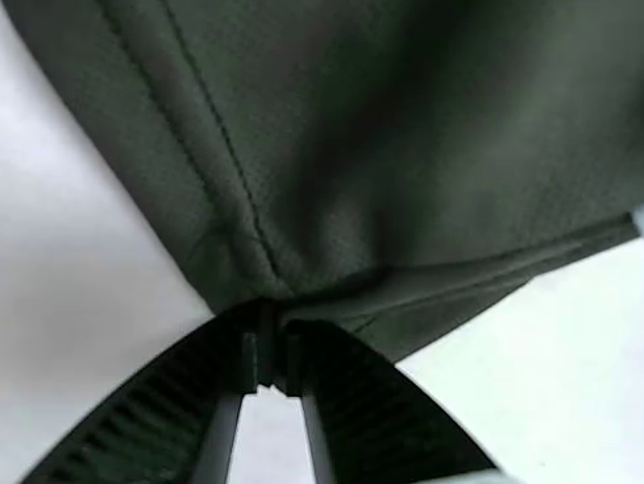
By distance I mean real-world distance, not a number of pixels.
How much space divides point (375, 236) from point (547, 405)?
6.0cm

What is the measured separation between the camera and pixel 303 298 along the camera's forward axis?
0.12 metres

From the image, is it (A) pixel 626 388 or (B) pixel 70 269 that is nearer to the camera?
(B) pixel 70 269

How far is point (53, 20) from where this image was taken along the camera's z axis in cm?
8.8

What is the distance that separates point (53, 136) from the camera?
9.9cm

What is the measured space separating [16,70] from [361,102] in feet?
0.18

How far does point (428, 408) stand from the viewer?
94 mm

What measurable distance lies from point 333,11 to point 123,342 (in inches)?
2.97

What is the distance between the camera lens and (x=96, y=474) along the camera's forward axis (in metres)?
0.08

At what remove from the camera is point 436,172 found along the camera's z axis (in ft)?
0.33

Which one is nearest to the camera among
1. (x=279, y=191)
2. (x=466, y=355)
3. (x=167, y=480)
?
(x=167, y=480)

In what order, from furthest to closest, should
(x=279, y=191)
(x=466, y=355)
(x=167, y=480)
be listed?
1. (x=466, y=355)
2. (x=279, y=191)
3. (x=167, y=480)

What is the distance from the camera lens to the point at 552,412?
135 mm

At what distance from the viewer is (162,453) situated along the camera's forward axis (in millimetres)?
85

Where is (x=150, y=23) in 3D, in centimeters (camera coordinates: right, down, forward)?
(-2.6, -3.3, 8.9)

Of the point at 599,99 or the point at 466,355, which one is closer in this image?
the point at 599,99

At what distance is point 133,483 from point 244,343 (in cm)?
3.5

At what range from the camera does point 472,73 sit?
0.09 m

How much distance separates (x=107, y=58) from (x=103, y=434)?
57 mm

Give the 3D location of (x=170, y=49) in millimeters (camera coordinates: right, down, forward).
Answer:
(-23, -30, 91)

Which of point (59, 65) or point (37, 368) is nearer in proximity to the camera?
point (59, 65)

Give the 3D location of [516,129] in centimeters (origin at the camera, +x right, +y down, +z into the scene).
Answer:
(3.2, -1.8, 9.9)

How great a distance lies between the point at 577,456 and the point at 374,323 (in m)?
0.06
